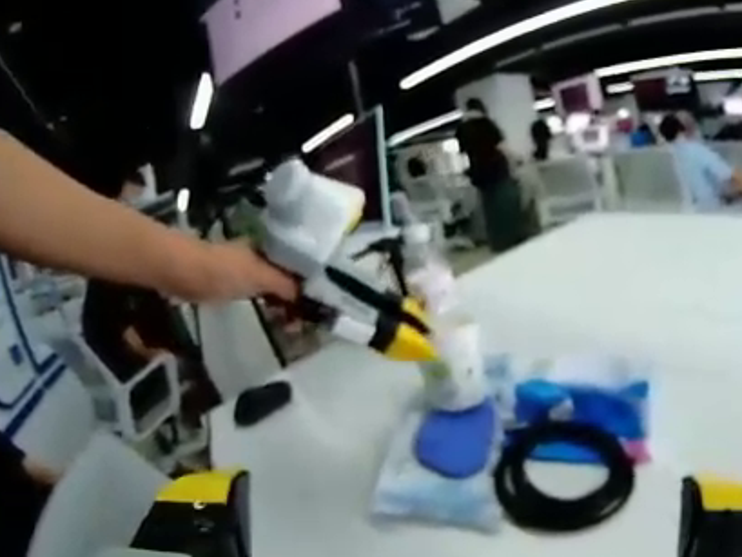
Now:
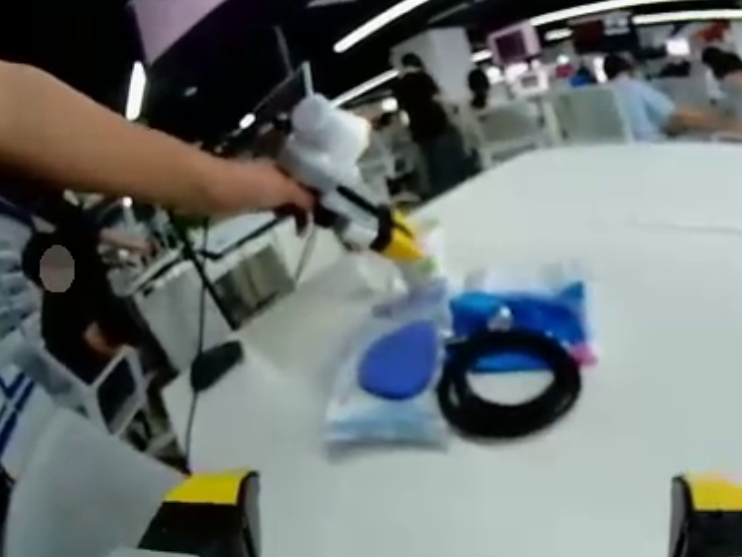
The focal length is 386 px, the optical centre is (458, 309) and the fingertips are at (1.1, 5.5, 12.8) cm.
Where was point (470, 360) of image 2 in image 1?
[529, 447]
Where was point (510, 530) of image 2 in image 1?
out of view
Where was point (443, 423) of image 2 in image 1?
[497, 509]
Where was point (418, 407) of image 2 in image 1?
[473, 489]
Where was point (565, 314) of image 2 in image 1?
[625, 410]
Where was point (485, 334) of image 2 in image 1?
[545, 423]
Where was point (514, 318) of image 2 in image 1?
[575, 410]
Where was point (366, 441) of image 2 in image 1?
[418, 517]
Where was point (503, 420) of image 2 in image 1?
[556, 513]
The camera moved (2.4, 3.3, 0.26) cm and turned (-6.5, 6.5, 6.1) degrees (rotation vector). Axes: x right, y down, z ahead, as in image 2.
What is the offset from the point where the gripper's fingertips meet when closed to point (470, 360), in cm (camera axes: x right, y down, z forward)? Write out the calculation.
Match in image 1: (529, 447)
Lens distortion: too large to triangulate
Depth by eye ≈ 31.4 cm
Right of the camera = (x - centre x) * depth / focal length = (470 - 458) * 31.4 / 386 = 1.0 cm
Down from the camera = (y - centre y) * depth / focal length = (360 - 309) * 31.4 / 386 = 4.1 cm
From the fingertips = (right, down, depth) - fingertips = (1.0, 4.1, 31.4) - (1.1, 5.5, 12.8) = (-0.1, -1.4, 18.6) cm
Is that point where the fingertips would close? no
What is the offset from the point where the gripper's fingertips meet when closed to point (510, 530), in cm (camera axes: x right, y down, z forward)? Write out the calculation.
Match in image 1: out of view, so can't triangulate
Depth by eye ≈ 19.2 cm
Right of the camera ≈ 2.9 cm
Down from the camera ≈ 12.6 cm
From the fingertips = (right, down, depth) - fingertips = (2.9, 12.6, 19.2) - (1.1, 5.5, 12.8) = (1.8, 7.1, 6.4) cm
Is that point where the fingertips would close? no
